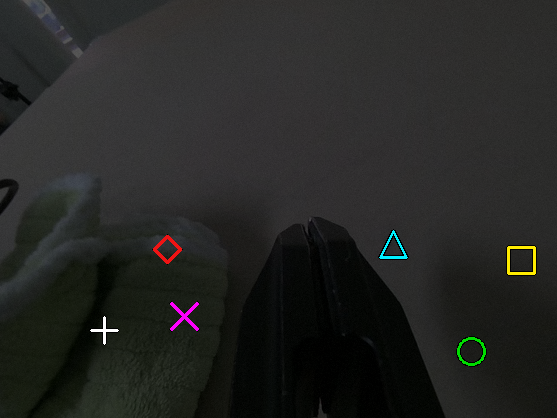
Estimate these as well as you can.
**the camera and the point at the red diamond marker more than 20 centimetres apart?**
No

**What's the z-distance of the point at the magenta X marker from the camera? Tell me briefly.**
Its depth is about 12.2 centimetres.

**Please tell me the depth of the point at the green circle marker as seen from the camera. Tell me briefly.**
About 10.4 centimetres from the camera.

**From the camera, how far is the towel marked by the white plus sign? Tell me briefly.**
Estimated at 11.7 centimetres.

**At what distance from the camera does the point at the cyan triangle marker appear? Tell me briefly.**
About 13.6 centimetres from the camera.

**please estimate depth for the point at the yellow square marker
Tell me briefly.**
Depth: 11.3 centimetres.

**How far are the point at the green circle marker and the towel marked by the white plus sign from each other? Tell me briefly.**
Looks like 11.8 centimetres.

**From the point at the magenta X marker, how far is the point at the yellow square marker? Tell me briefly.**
Looks like 11.6 centimetres.

